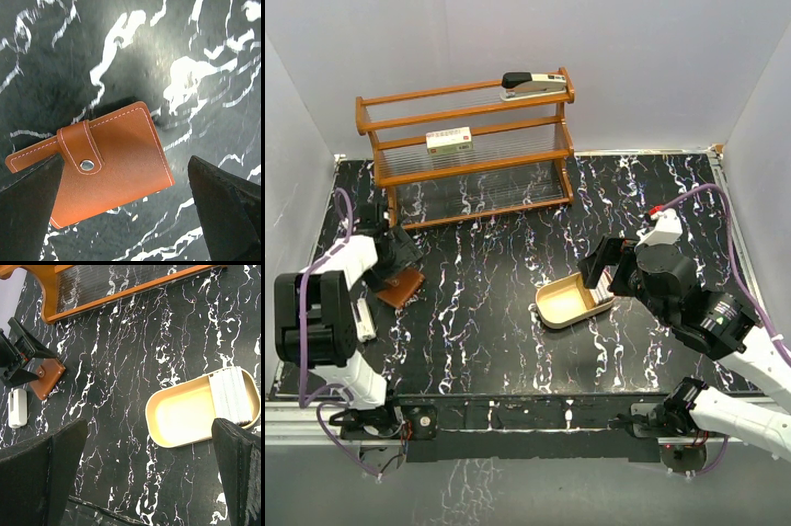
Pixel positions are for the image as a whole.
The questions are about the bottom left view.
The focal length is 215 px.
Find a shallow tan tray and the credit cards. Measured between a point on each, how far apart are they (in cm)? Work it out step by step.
Shallow tan tray: at (174, 420), depth ≈ 40.5 cm
Credit cards: at (233, 396), depth ≈ 31.5 cm
Difference in the image plane ≈ 9.4 cm
Depth difference = 40.5 − 31.5 = 9.0 cm
Straight-line distance = √(difference in the image plane² + depth difference²) = √(9.4² + 9.0²) = 13.0 cm
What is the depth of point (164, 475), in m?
0.391
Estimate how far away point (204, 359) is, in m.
0.409
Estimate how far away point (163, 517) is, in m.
0.375
